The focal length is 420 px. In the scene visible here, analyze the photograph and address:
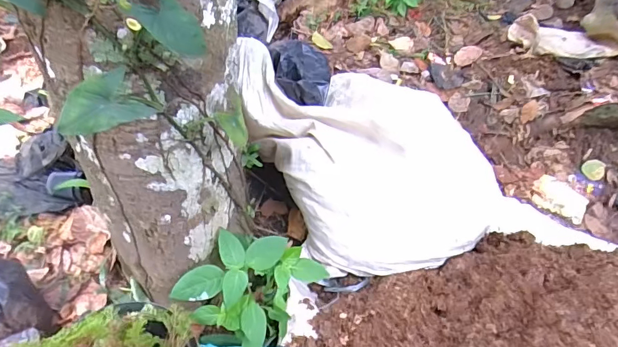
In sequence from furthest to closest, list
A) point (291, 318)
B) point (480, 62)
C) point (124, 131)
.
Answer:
point (480, 62) > point (291, 318) > point (124, 131)

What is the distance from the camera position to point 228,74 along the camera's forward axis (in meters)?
0.701

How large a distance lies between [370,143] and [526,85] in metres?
0.841

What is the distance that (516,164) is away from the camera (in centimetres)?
122.8

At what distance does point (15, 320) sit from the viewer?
74.8 centimetres

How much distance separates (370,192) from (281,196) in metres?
0.281

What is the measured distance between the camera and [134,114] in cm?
49.6

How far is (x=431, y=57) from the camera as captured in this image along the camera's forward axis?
1562mm

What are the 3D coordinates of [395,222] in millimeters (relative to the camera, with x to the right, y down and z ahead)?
(163, 94, 794)

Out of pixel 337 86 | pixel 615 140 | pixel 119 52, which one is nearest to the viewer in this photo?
pixel 119 52

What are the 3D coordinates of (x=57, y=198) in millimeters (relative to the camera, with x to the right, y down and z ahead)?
(-620, 62, 1032)

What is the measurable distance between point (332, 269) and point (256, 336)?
236 mm

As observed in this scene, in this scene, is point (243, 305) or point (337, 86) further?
point (337, 86)

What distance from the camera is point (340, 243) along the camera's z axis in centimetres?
81.9

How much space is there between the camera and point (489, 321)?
69.4cm

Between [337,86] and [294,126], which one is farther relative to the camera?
[337,86]

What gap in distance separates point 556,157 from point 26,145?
4.805 feet

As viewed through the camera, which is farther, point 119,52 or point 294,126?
point 294,126

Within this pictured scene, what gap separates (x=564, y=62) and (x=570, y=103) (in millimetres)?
210

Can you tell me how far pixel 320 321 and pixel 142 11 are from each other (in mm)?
596

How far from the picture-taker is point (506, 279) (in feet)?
2.511

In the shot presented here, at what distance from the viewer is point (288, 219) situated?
38.79 inches

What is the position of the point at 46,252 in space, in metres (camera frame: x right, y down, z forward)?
(-0.593, 0.179, 0.946)
